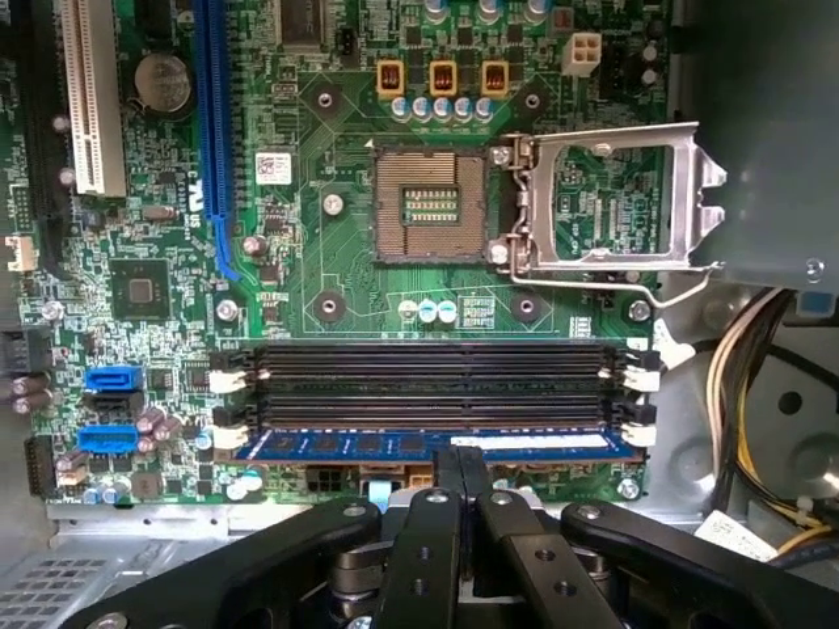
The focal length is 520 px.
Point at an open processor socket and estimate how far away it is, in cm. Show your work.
Position in the image: (426, 202)
Edge pixels: (429, 150), (429, 262)
Apparent span = 262 - 150 = 112 px
Physical span: about 4.1 cm
Depth = focal length * physical span / apparent span = 520 * 4.1 / 112 = 19.0 cm
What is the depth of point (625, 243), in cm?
19.3
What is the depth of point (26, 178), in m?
0.189
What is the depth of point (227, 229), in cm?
18.3
